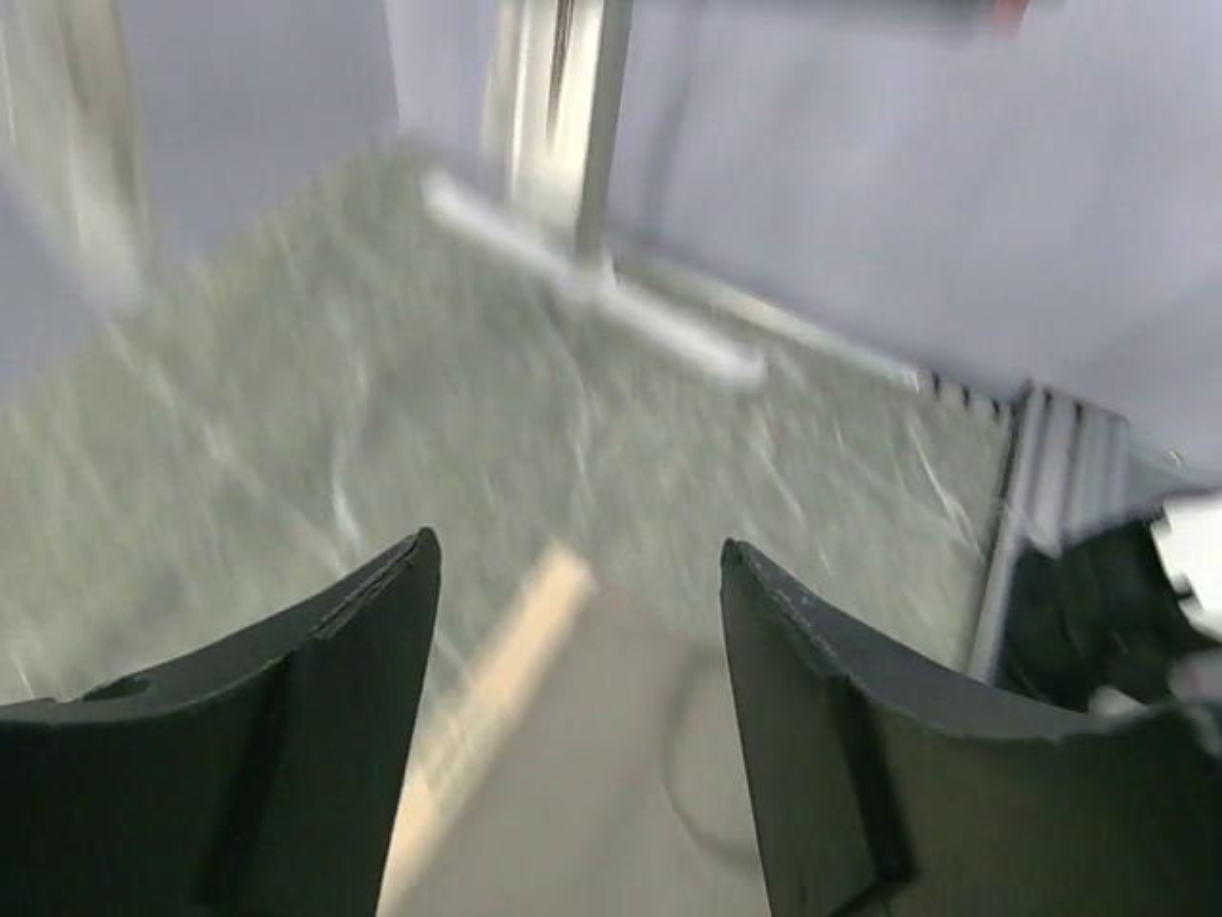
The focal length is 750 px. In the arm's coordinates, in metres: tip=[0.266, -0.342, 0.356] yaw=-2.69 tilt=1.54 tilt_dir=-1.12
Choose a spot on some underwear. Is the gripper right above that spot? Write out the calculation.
Underwear: pixel (631, 765)
Going straight down, the gripper lands at: (520, 860)
Error right in the picture ~ 0.062 m
Error up in the picture ~ 0.055 m
Picture right, in the arm's axes = (cos(yaw), sin(yaw)) = (cos(-2.69), sin(-2.69)) = (-0.900, -0.436)
Picture up, in the arm's axes = (-sin(yaw), cos(yaw)) = (0.436, -0.900)
Move = error right * picture right + error up * picture up = 0.062 * (-0.900, -0.436) + 0.055 * (0.436, -0.900) = (-0.032, -0.077) m
New position = tip + move = (0.266, -0.342) + (-0.032, -0.077) = (0.234, -0.419) m
Distance to move = sqrt((-0.032)**2 + (-0.077)**2) = 0.083 m
Lined up (within 0.02 m)? 0.083 >= 0.02, so no
